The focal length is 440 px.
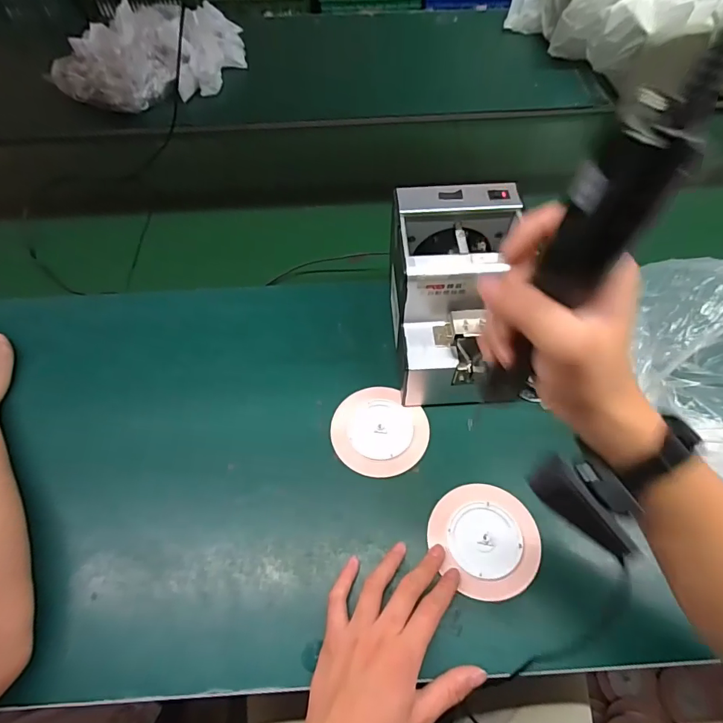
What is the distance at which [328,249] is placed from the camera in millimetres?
878

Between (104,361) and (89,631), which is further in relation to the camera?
(104,361)

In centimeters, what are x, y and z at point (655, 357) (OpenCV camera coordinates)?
(24.8, -0.2, 36.4)

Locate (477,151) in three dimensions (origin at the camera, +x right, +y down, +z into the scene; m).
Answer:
(0.227, -0.407, 0.878)

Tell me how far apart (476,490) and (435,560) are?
77 mm

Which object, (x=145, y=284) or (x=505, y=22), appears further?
(x=505, y=22)

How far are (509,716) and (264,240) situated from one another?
0.784m

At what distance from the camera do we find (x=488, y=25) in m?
0.982

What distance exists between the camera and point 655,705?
727 millimetres

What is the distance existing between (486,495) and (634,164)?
31.8cm

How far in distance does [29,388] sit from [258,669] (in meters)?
0.388

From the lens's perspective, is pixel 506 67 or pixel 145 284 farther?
pixel 506 67

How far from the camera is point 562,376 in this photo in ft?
0.768

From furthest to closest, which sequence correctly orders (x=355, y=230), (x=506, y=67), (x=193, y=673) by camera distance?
1. (x=506, y=67)
2. (x=355, y=230)
3. (x=193, y=673)

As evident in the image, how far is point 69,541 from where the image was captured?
409mm

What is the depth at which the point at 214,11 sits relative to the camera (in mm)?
927

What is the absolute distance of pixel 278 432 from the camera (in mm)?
481

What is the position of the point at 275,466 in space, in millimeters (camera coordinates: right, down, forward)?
(-90, 112, 460)

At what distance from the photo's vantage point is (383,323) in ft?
1.783

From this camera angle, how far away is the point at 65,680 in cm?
34.9

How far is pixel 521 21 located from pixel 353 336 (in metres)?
0.865

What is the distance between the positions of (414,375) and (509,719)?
1.301ft

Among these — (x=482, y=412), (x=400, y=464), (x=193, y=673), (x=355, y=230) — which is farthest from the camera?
(x=355, y=230)
